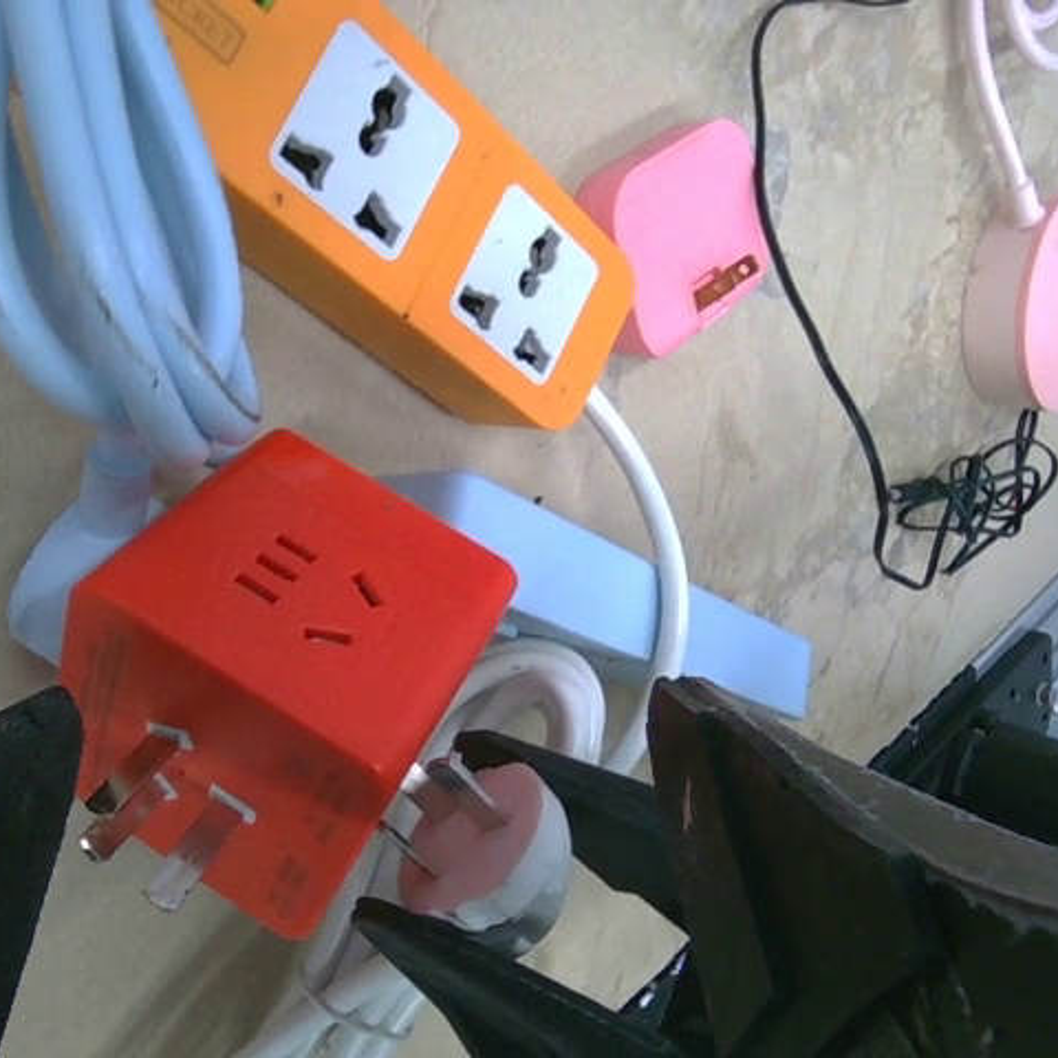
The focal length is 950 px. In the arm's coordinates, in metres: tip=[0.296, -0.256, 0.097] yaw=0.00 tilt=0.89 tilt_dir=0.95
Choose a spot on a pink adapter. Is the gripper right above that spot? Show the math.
Pink adapter: pixel (671, 203)
Where the gripper would land: (366, 687)
Offset right in the picture ≈ 0.142 m
Offset up in the picture ≈ 0.099 m
Picture right, in the arm's axes = (cos(yaw), sin(yaw)) = (cos(0.00), sin(0.00)) = (1.000, 0.000)
Picture up, in the arm's axes = (-sin(yaw), cos(yaw)) = (0.000, 1.000)
Move = offset right × picture right + offset up × picture up = 0.142 × (1.000, 0.000) + 0.099 × (0.000, 1.000) = (0.142, 0.099) m
Goal = tip + move = (0.296, -0.256) + (0.142, 0.099) = (0.438, -0.157) m
Length of the move = √(0.142² + 0.099²) = 0.173 m
Lined up (within 0.02 m)? 0.173 ≥ 0.02, so no
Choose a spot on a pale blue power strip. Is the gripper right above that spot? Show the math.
Pale blue power strip: pixel (587, 578)
Where the gripper would land: (366, 687)
Offset right in the picture ≈ 0.093 m
Offset up in the picture ≈ 0.000 m
Picture right, in the arm's axes = (cos(yaw), sin(yaw)) = (cos(0.00), sin(0.00)) = (1.000, 0.000)
Picture up, in the arm's axes = (-sin(yaw), cos(yaw)) = (0.000, 1.000)
Move = offset right × picture right + offset up × picture up = 0.093 × (1.000, 0.000) + 0.000 × (0.000, 1.000) = (0.093, 0.000) m
Goal = tip + move = (0.296, -0.256) + (0.093, 0.000) = (0.389, -0.256) m
Length of the move = √(0.093² + 0.000²) = 0.093 m
Lined up (within 0.02 m)? 0.093 ≥ 0.02, so no
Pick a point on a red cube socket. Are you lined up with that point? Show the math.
Red cube socket: pixel (281, 627)
Where the gripper would land: (366, 687)
Offset right in the picture ≈ -0.008 m
Offset up in the picture ≈ 0.008 m
Picture right, in the arm's axes = (cos(yaw), sin(yaw)) = (cos(0.00), sin(0.00)) = (1.000, 0.000)
Picture up, in the arm's axes = (-sin(yaw), cos(yaw)) = (0.000, 1.000)
Move = offset right × picture right + offset up × picture up = -0.008 × (1.000, 0.000) + 0.008 × (0.000, 1.000) = (-0.008, 0.008) m
Goal = tip + move = (0.296, -0.256) + (-0.008, 0.008) = (0.288, -0.248) m
Length of the move = √((-0.008)² + 0.008²) = 0.011 m
Lined up (within 0.02 m)? 0.011 < 0.02, so yes
